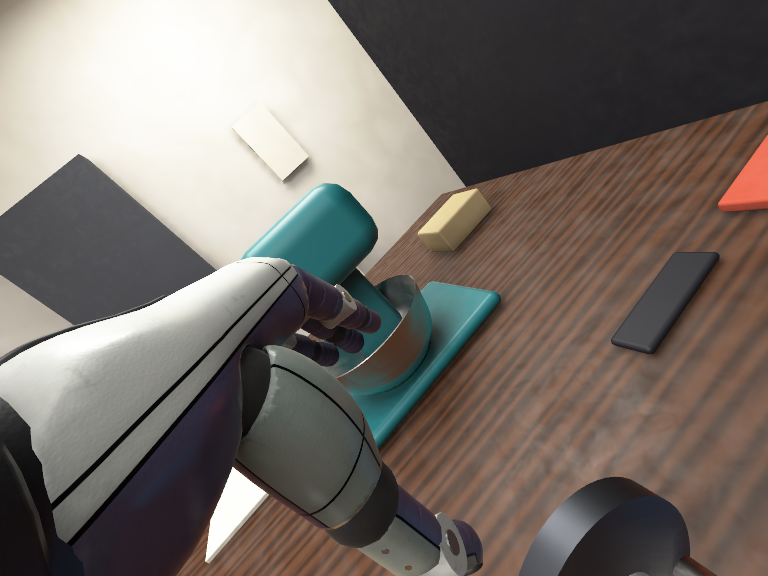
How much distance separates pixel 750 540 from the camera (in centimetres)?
25.6

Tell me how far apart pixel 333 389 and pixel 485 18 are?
1.091m

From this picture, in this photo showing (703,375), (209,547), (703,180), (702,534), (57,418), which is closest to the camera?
(57,418)

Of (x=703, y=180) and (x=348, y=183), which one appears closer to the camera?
(x=703, y=180)

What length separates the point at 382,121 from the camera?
2.436m

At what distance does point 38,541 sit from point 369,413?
0.641 meters

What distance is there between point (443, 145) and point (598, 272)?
100.3 cm

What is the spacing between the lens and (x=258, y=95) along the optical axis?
2.139 meters

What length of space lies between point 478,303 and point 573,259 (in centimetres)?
17.8

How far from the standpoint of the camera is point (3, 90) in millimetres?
1727

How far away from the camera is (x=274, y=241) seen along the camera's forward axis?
0.585 meters

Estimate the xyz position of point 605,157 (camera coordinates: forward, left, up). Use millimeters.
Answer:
(786, -493, 291)

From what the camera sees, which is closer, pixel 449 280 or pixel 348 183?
pixel 449 280

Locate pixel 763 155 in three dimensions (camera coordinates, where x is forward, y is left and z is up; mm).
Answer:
(470, -506, 177)

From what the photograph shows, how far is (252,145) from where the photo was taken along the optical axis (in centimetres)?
210.9

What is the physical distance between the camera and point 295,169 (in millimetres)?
2259

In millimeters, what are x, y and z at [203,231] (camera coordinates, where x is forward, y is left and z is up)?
(2104, 1076, 337)

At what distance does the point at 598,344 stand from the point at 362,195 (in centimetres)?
214.6

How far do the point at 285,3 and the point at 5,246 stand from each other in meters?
2.002

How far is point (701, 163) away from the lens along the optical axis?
1.857 feet

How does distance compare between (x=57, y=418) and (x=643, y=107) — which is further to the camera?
(x=643, y=107)

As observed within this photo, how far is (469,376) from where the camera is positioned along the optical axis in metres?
0.580

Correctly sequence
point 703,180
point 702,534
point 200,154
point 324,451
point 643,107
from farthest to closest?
point 200,154
point 643,107
point 703,180
point 702,534
point 324,451
